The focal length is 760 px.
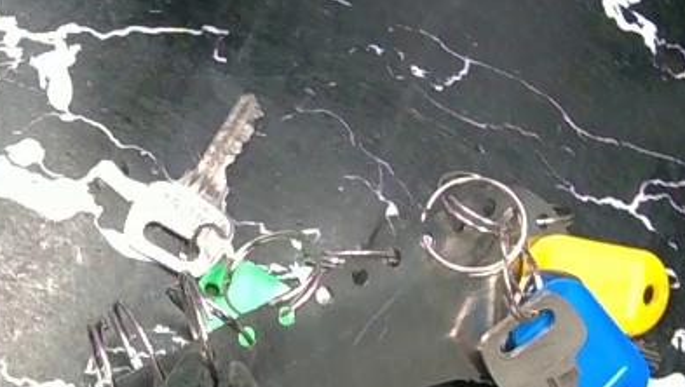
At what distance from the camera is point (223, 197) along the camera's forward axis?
0.623 ft

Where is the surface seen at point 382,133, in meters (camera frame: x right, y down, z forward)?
(0.010, -0.016, 0.214)

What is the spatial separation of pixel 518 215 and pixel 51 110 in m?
0.118

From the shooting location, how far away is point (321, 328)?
175mm

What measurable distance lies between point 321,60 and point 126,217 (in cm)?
7.2

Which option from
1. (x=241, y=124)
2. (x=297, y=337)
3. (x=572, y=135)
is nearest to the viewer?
(x=297, y=337)

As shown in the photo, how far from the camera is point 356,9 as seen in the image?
8.93 inches

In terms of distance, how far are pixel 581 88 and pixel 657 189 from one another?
1.49 inches

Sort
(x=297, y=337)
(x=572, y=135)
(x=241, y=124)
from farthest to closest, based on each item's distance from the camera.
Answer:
1. (x=572, y=135)
2. (x=241, y=124)
3. (x=297, y=337)

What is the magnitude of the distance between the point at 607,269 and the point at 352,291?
2.62 inches

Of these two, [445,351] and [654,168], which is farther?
[654,168]

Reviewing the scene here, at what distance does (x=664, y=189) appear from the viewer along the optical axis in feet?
0.797

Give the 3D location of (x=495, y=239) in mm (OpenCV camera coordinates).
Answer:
(36, 12, 190)

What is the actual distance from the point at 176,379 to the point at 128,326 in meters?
0.052

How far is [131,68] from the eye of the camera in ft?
0.637

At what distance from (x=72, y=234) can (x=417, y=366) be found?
0.088 metres

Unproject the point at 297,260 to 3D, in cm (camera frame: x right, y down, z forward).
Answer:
(-1.2, 1.7, 19.1)

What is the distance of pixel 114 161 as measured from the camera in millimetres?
183

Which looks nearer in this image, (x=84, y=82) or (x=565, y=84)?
(x=84, y=82)

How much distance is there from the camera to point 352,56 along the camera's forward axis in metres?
0.220

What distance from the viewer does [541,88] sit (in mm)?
240

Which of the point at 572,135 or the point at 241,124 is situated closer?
the point at 241,124

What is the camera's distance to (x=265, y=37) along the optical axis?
21.2 centimetres
